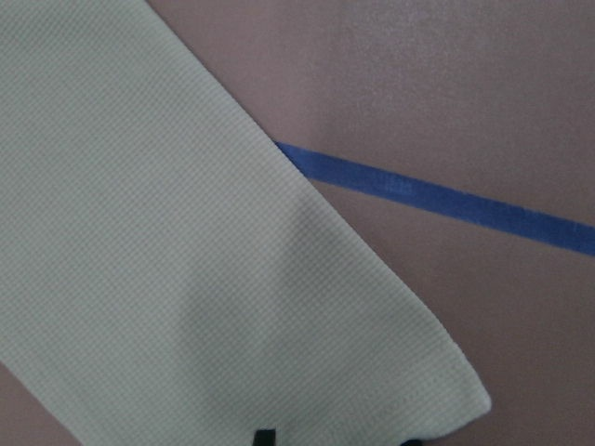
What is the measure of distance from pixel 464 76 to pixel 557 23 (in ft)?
0.13

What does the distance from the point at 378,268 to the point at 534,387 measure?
69 millimetres

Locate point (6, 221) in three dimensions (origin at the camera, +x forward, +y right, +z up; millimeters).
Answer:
(167, -114, 0)

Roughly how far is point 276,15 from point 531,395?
0.17m

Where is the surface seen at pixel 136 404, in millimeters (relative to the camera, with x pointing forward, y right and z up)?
(160, -60, -68)

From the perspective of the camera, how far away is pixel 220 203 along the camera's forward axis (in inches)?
6.36

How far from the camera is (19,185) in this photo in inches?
6.58

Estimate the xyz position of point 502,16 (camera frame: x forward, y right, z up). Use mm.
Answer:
(157, 75, 75)

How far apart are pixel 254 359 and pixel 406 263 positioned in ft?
0.21

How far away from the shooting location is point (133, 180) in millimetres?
164

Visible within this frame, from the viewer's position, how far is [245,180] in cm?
16.1

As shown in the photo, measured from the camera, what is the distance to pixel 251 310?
15.8 cm

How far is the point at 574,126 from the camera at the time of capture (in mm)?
153

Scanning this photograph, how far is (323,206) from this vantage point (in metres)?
0.16

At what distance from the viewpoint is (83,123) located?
0.17m

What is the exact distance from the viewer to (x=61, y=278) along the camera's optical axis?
16.4cm

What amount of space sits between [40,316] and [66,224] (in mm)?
37

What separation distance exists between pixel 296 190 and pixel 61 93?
100 mm
